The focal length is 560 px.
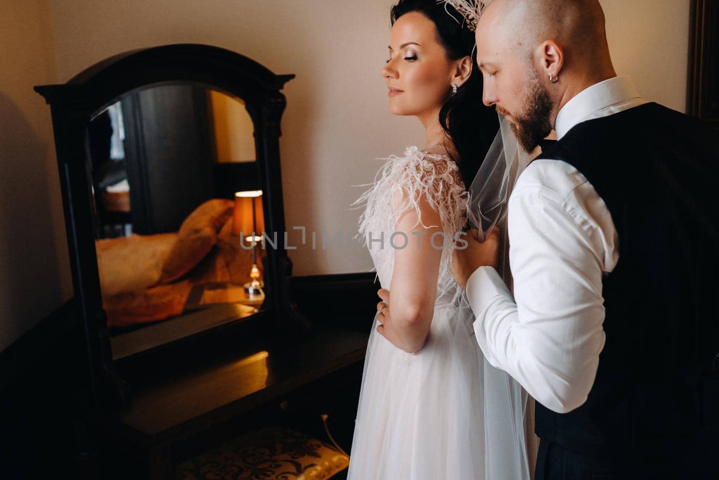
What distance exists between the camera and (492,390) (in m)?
1.33

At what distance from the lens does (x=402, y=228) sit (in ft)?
3.95

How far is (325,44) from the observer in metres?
2.20

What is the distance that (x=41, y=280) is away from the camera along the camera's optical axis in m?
1.77

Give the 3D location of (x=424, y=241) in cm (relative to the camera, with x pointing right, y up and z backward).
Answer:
(14, 0, -118)

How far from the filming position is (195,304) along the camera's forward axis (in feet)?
6.10

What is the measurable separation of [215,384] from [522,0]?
1290mm

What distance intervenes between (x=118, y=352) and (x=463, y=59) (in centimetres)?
125

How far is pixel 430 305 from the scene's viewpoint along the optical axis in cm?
121

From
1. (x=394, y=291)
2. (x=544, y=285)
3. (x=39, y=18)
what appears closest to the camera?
(x=544, y=285)

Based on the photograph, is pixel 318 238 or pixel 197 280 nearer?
pixel 197 280

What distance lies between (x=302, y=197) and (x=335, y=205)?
0.14 m

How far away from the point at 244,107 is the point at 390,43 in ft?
2.28

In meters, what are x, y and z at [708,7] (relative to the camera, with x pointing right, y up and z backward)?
(1.44, 0.96, -2.33)

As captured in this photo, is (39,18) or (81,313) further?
(39,18)

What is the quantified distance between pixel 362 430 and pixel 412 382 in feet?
0.81

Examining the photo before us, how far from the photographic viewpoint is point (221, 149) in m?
1.89

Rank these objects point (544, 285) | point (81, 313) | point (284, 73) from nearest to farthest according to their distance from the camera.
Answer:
point (544, 285), point (81, 313), point (284, 73)

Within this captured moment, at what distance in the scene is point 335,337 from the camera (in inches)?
79.9

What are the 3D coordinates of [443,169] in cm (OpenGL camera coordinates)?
(19, 16, -127)

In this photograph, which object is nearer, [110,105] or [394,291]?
[394,291]

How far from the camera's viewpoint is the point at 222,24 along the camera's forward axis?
2046mm

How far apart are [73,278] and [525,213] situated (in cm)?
116
